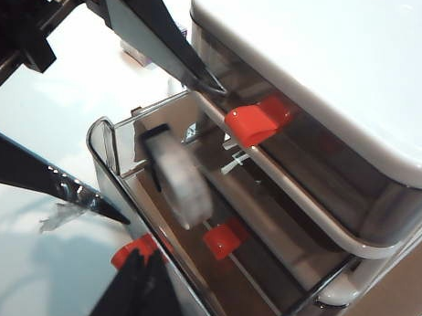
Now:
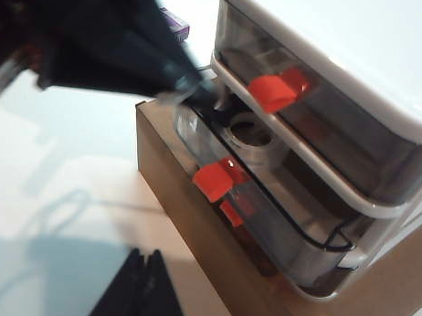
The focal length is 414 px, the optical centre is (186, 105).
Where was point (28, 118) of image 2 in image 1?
[20, 130]
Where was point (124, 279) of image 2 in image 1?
on the gripper
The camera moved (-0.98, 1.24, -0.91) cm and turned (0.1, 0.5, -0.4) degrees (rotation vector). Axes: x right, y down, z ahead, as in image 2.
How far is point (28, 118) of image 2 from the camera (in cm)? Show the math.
In image 1: (20, 130)
Lens distortion: small
With the camera's turn undone = (20, 130) rotated by (-0.1, -0.5, 0.4) degrees = (16, 130)
Shift in x = 16 − 28 = -12 px
Pixels from centre = 16 − 186 = -170 px
Depth = (focal length × move right − pixels from centre × move ahead) ÷ shift = (414 × (-0.98) − (-170) × (-0.91)) ÷ (-12) = (-405.72 − 154.7) ÷ (-12) = -560.42 ÷ (-12) = 46.7 cm
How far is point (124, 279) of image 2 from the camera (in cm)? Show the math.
In image 1: it moves with the camera, so can't triangulate
Depth ≈ 8.6 cm
